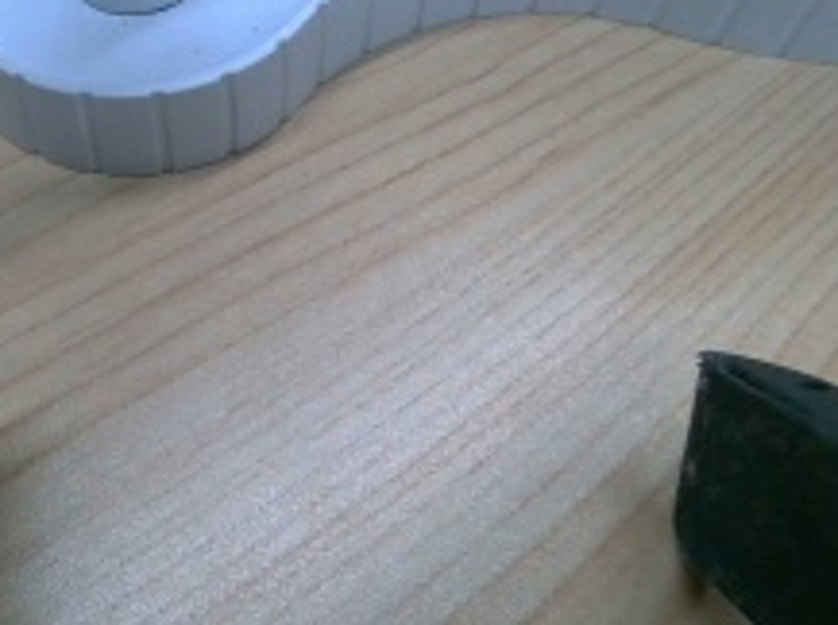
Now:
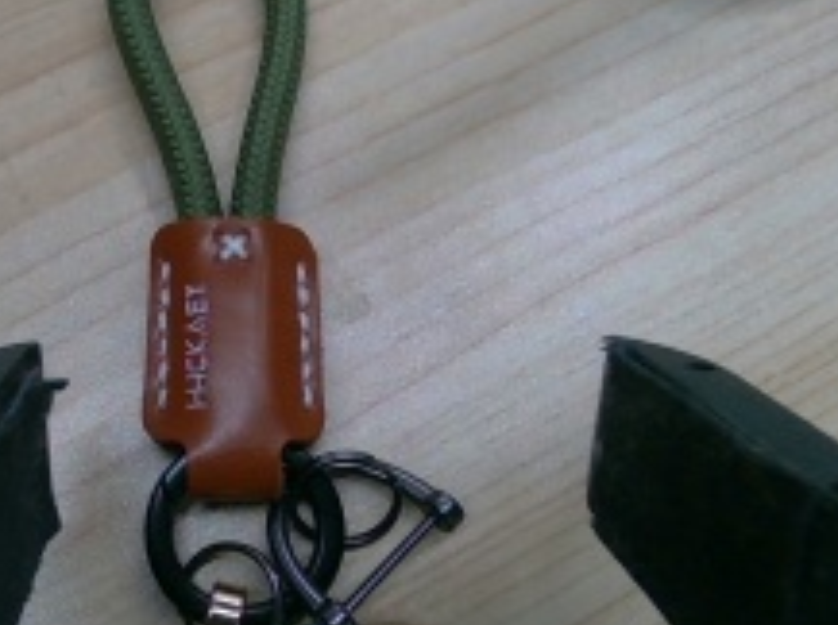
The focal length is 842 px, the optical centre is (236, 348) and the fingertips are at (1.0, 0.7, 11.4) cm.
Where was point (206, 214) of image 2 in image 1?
out of view
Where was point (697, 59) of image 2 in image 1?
[55, 264]
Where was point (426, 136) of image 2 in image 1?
out of view
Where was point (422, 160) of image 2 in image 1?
out of view
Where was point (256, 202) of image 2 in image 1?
out of view
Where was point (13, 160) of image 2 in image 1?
out of view
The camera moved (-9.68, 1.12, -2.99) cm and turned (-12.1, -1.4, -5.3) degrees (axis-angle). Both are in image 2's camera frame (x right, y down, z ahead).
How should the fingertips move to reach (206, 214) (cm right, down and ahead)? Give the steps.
Match in image 1: out of view, so can't triangulate
Depth ≈ 12.3 cm
Right of the camera = (x - centre x) · depth / focal length = (206 - 236) · 12.3 / 842 = -0.4 cm
Down from the camera = (y - centre y) · depth / focal length = (214 - 348) · 12.3 / 842 = -2.0 cm
Offset = (right, down, depth) - fingertips = (-0.4, -2.0, 12.3) - (1.0, 0.7, 11.4) = (-1.4, -2.7, 0.9) cm
Would the fingertips close on that exact spot? no
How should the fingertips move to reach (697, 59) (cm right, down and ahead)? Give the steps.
Match in image 1: (55, 264)
Lens distortion: small
Without the rotation = (55, 264) rotated by (12.1, 1.4, 5.3) degrees = (86, 62)
Disparity in x = 86 - 697 = -611 px
Pixels from centre = 86 - 236 = -150 px
Depth = (focal length · move right - pixels from centre · move ahead) / disparity = (842 · (-9.68) - (-150) · (-2.99)) / (-611) = (-8150.56 - 448.5) / (-611) = -8599.06 / (-611) = 14.1 cm
Right of the camera = (x - centre x) · depth / focal length = (697 - 236) · 14.1 / 842 = 7.7 cm
Down from the camera = (y - centre y) · depth / focal length = (59 - 348) · 14.1 / 842 = -4.8 cm
Offset = (right, down, depth) - fingertips = (7.7, -4.8, 14.1) - (1.0, 0.7, 11.4) = (6.7, -5.5, 2.7) cm
Would the fingertips close on that exact spot? no
